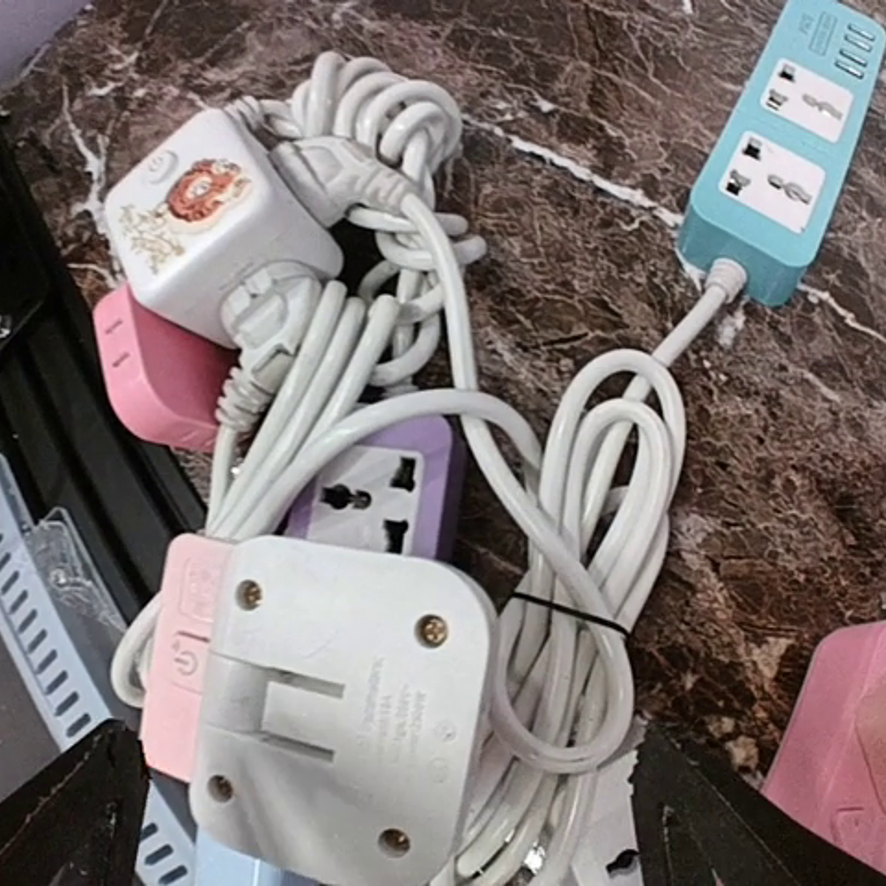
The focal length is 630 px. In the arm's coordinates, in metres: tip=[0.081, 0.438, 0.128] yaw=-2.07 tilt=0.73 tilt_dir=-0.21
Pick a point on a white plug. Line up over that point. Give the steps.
White plug: pixel (346, 665)
Spot straight below the gripper: (400, 757)
Error right in the image ≈ -0.009 m
Error up in the image ≈ 0.015 m
Image right, in the arm's axes = (cos(yaw), sin(yaw)) = (cos(-2.07), sin(-2.07)) = (-0.479, -0.878)
Image up, in the arm's axes = (-sin(yaw), cos(yaw)) = (0.878, -0.479)
Move = error right × image right + error up × image up = -0.009 × (-0.479, -0.878) + 0.015 × (0.878, -0.479) = (0.017, 0.001) m
Target = tip + move = (0.081, 0.438) + (0.017, 0.001) = (0.098, 0.439) m
Distance to move = √(0.017² + 0.001²) = 0.017 m
Lined up before the move (within 0.02 m)? 0.017 < 0.02, so yes
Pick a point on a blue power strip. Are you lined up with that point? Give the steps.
Blue power strip: pixel (765, 194)
Spot straight below the gripper: (400, 757)
Error right in the image ≈ 0.113 m
Error up in the image ≈ 0.155 m
Image right, in the arm's axes = (cos(yaw), sin(yaw)) = (cos(-2.07), sin(-2.07)) = (-0.479, -0.878)
Image up, in the arm's axes = (-sin(yaw), cos(yaw)) = (0.878, -0.479)
Move = error right × image right + error up × image up = 0.113 × (-0.479, -0.878) + 0.155 × (0.878, -0.479) = (0.082, -0.173) m
Target = tip + move = (0.081, 0.438) + (0.082, -0.173) = (0.163, 0.265) m
Distance to move = √(0.082² + (-0.173)²) = 0.191 m
Lined up (within 0.02 m)? 0.191 ≥ 0.02, so no
